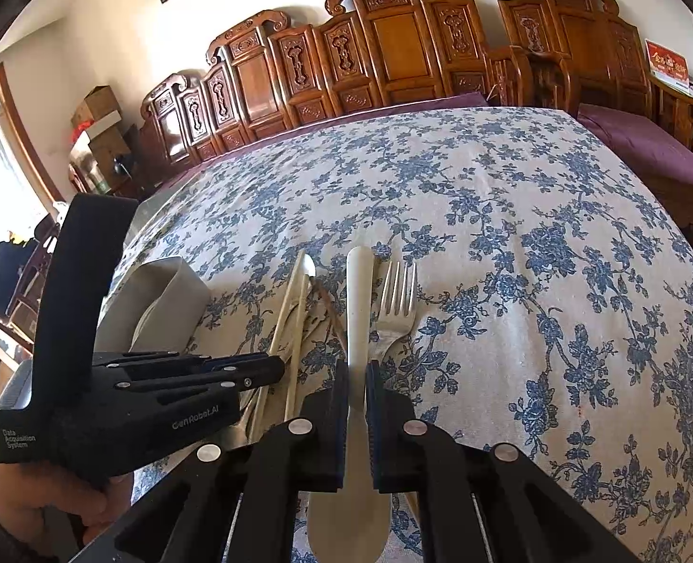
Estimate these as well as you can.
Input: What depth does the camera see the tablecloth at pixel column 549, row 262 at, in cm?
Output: roughly 19.2 cm
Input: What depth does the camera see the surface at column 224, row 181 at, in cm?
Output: roughly 59.4 cm
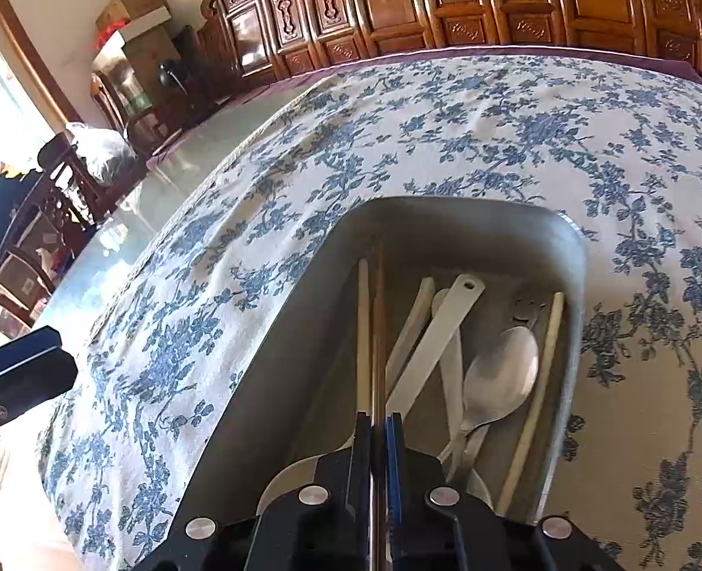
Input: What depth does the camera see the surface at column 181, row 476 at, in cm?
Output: roughly 18.0 cm
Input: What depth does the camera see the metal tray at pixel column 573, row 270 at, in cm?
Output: roughly 14.0 cm
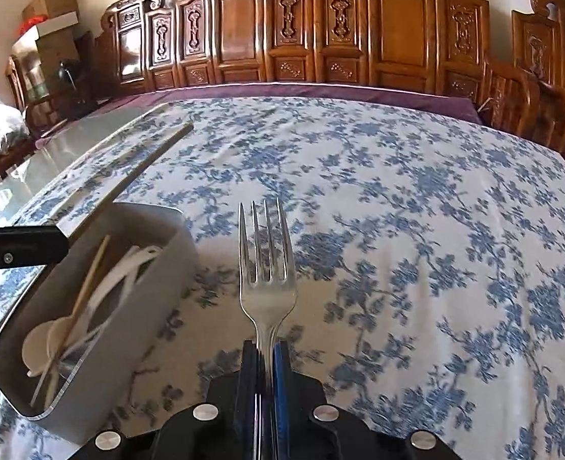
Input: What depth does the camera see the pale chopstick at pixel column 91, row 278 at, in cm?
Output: roughly 25.2 cm
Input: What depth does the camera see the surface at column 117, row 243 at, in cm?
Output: roughly 30.0 cm
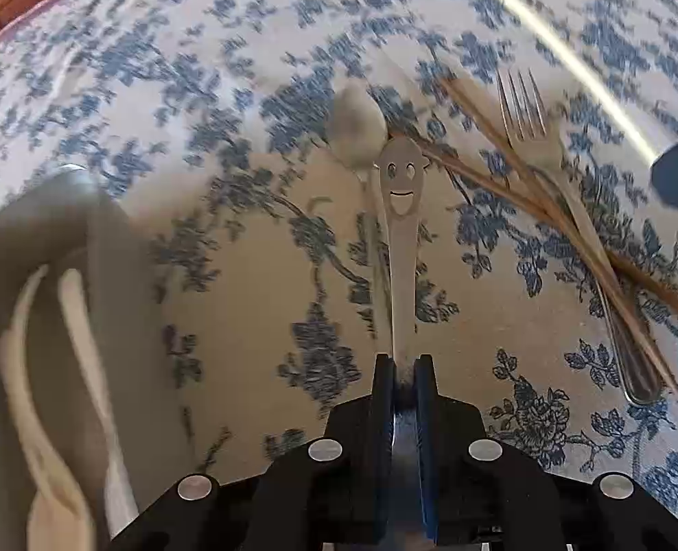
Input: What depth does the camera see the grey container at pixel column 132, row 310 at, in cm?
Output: roughly 15.1 cm
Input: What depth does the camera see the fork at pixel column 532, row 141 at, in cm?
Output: roughly 19.5 cm
